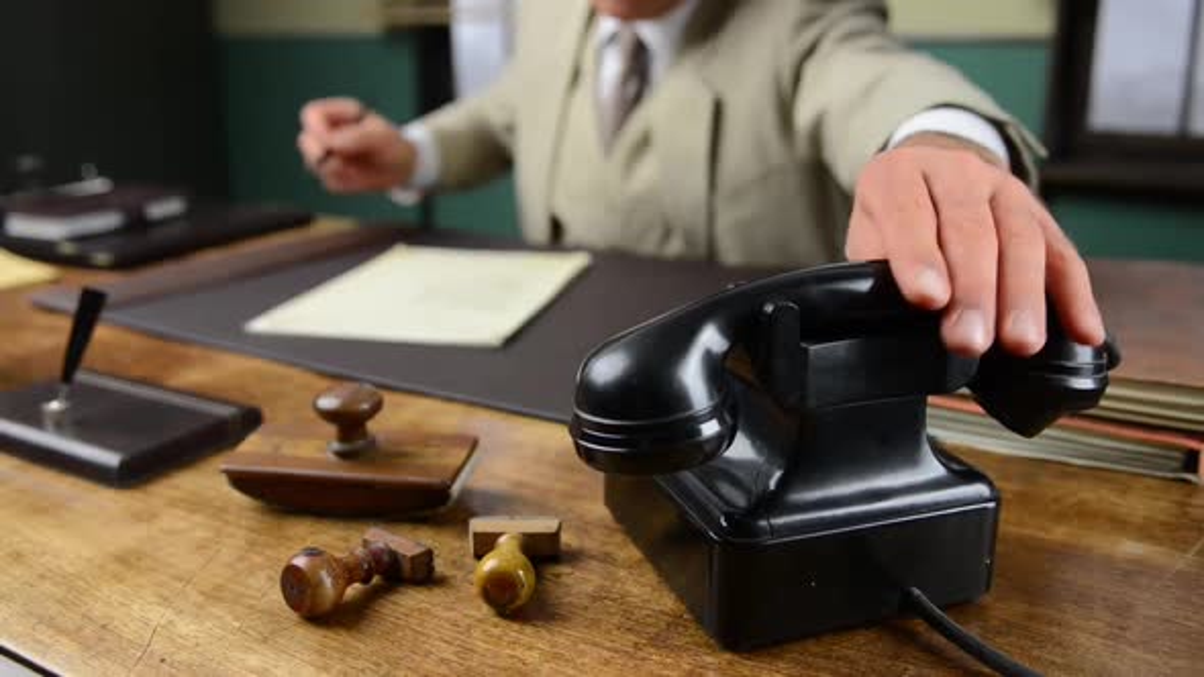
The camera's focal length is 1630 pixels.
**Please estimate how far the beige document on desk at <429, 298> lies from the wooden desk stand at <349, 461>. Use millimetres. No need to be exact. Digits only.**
360

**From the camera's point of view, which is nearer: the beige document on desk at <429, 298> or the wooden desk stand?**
wooden desk stand

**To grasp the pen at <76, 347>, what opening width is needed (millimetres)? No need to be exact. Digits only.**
10

